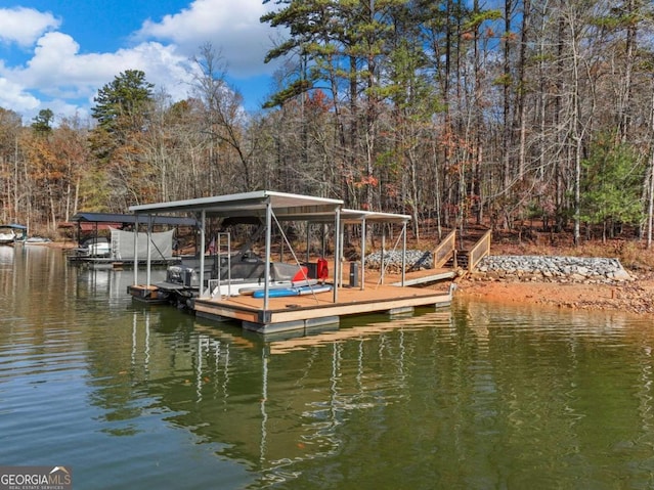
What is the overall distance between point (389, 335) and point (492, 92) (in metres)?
17.1

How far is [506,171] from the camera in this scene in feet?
72.7

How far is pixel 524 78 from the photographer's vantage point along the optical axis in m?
21.7

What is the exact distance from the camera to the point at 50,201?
53.2 m

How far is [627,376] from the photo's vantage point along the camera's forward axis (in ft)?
23.4

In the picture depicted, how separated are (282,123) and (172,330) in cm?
1885

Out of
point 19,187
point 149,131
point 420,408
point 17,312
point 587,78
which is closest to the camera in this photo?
point 420,408

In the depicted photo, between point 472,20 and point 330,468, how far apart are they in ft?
73.5

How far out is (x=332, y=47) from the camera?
21.9 metres

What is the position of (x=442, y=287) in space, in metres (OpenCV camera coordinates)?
(4.22, 1.57, 16.81)

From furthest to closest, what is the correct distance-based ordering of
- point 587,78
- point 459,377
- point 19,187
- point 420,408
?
point 19,187
point 587,78
point 459,377
point 420,408

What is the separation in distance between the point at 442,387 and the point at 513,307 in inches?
321

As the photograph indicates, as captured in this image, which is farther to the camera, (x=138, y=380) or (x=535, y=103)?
(x=535, y=103)

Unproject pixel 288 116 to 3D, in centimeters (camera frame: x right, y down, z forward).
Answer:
(-226, -750, 2677)

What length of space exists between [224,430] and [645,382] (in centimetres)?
617

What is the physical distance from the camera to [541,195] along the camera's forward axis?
20646 millimetres

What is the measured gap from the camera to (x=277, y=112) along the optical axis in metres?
28.7

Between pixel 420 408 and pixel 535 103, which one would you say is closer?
pixel 420 408

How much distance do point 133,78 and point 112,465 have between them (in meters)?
54.2

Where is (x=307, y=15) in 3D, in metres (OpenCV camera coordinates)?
(-0.98, -11.58, 23.27)

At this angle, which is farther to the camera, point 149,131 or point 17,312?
point 149,131

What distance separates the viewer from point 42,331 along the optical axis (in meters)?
9.33

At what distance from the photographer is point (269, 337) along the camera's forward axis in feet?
31.2
